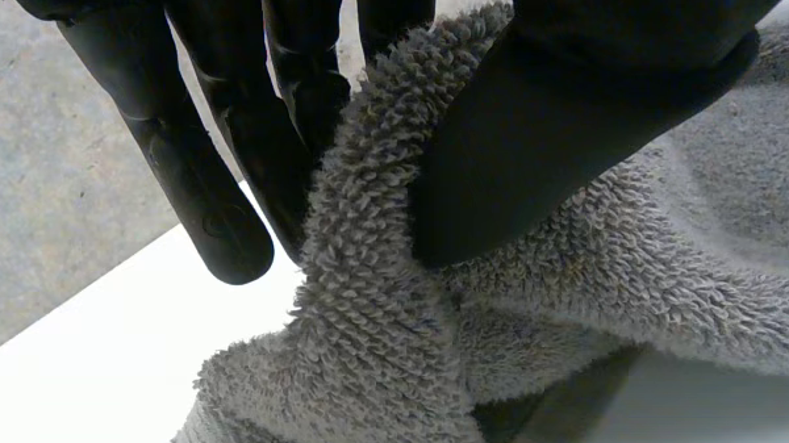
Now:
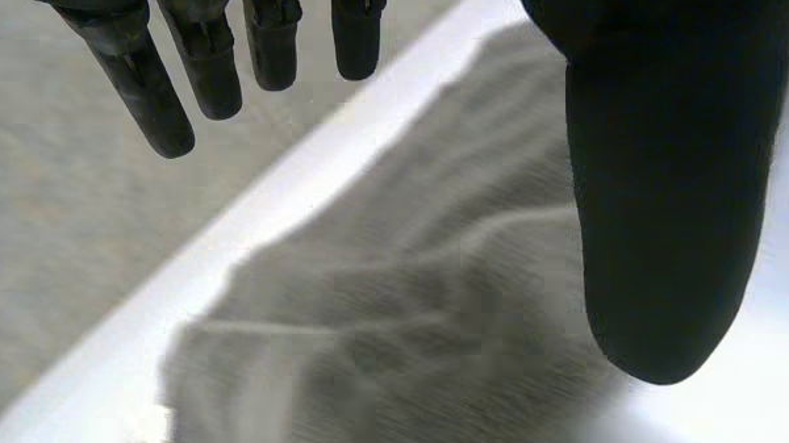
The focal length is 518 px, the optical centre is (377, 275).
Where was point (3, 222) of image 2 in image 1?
out of view
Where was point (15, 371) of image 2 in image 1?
out of view
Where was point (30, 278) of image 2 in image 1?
out of view
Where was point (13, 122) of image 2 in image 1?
out of view
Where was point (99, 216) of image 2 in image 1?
[41, 218]
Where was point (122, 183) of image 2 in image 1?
[71, 187]
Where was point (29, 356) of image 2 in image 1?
out of view
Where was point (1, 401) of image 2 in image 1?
out of view
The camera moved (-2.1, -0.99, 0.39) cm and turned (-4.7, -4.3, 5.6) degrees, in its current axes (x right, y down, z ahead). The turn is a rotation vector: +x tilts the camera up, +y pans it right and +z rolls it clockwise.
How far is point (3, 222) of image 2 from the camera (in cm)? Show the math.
In image 1: out of view, so can't triangulate
Depth ≈ 62.3 cm
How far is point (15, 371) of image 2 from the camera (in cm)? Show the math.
In image 1: out of view, so can't triangulate
Depth ≈ 67.2 cm
